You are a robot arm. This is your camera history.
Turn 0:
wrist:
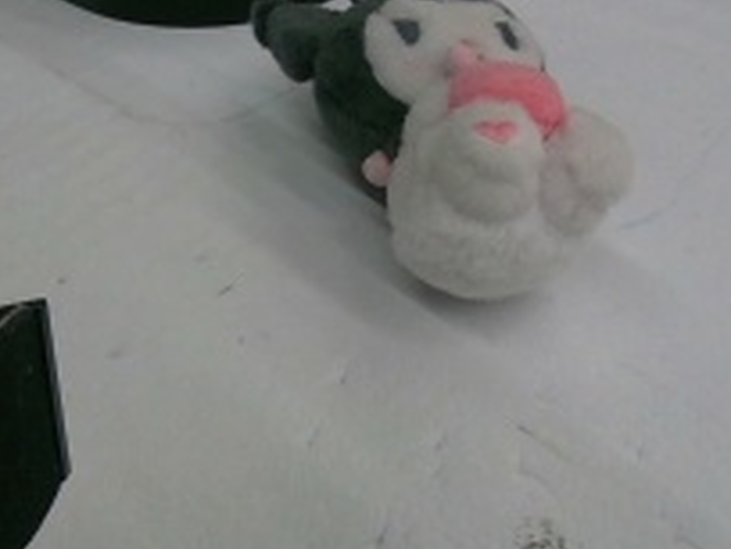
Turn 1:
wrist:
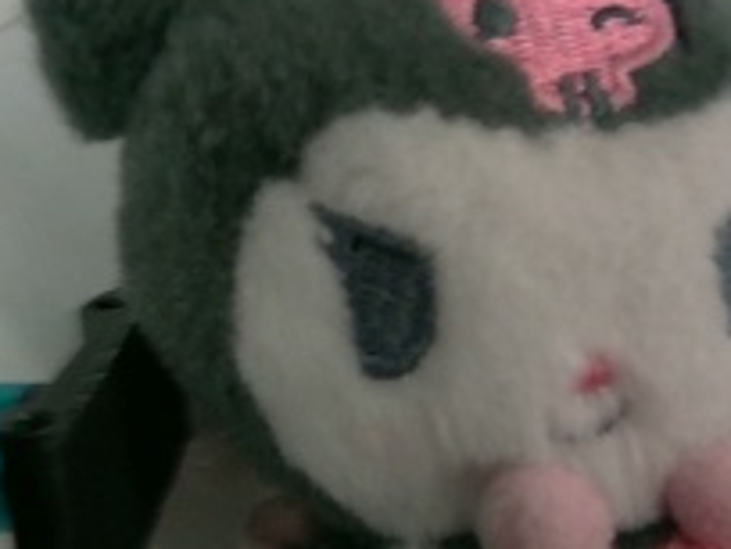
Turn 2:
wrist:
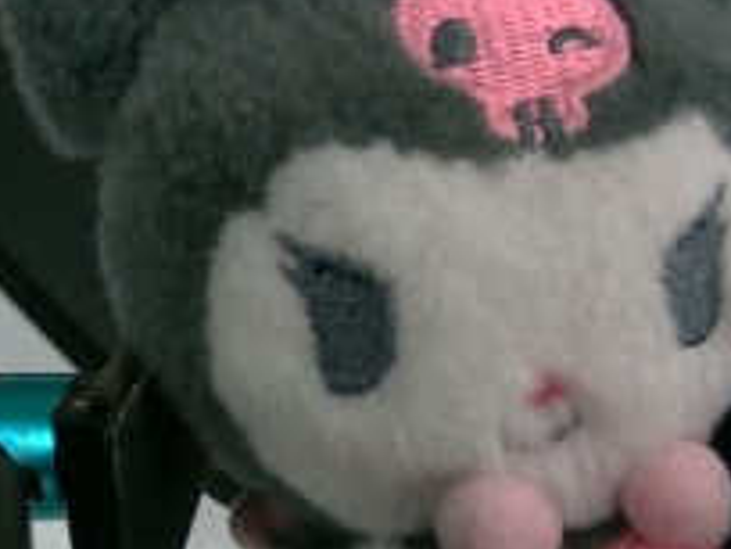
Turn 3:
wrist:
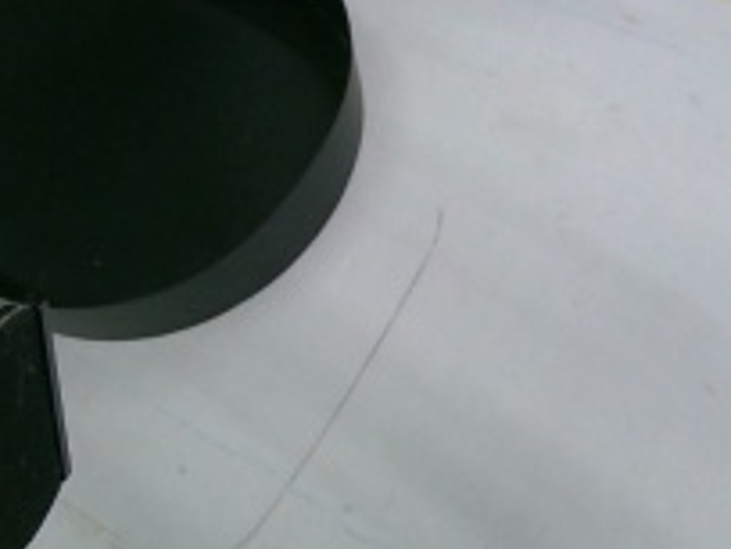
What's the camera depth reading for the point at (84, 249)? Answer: ~25.0cm
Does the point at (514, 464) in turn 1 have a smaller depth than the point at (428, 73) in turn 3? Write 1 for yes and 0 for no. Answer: 1
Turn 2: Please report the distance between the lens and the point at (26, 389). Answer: ~8.1cm
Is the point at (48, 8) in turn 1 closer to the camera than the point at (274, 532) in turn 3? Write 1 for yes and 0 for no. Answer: 1
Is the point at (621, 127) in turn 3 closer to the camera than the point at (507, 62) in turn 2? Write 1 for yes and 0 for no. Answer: 0
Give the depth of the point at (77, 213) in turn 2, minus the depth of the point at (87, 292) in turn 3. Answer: 6.3cm
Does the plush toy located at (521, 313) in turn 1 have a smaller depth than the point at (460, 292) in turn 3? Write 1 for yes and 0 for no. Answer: 1
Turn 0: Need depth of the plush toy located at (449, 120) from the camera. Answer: ~17.3cm
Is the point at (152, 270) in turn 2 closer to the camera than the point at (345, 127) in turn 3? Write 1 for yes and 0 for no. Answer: 1
